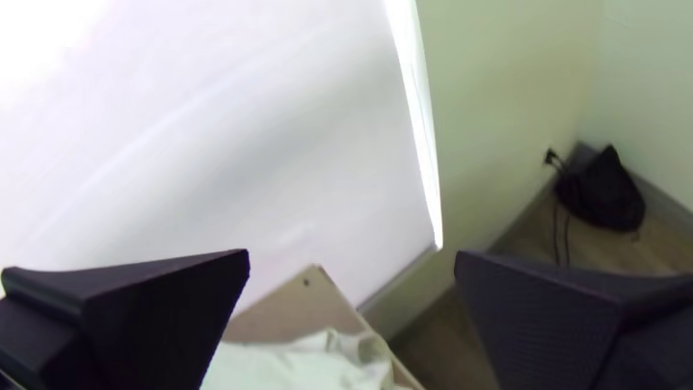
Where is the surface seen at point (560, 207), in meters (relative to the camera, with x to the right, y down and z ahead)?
(0.937, 0.068, 1.237)

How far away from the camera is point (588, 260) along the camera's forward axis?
3.473 ft

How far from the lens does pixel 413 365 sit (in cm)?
98.9

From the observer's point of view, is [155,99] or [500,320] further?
[155,99]

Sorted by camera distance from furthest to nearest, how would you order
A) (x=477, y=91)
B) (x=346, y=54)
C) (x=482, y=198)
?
(x=482, y=198) → (x=477, y=91) → (x=346, y=54)

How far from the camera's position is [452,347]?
3.270ft

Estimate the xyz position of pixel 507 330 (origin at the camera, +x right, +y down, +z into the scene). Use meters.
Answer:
(0.041, 0.036, 0.073)

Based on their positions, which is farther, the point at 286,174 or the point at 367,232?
the point at 367,232

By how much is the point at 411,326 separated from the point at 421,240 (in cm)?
44.5

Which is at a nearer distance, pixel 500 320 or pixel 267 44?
pixel 500 320

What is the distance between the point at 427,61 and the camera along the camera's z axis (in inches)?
16.73

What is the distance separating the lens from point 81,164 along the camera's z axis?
0.799 ft

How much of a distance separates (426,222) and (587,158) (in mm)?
1072

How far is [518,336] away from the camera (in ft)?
0.223

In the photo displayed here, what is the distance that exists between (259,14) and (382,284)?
57.5 cm

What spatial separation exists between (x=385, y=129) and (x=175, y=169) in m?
0.279

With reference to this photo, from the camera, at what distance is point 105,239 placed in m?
0.295

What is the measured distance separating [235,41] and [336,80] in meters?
0.131

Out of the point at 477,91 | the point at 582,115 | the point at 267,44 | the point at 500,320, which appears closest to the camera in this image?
the point at 500,320

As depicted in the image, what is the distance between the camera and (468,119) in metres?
0.561

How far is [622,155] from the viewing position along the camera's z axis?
1.066 metres

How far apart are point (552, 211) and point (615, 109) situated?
0.525 m

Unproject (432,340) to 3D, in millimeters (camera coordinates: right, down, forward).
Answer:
(288, 500, 1026)
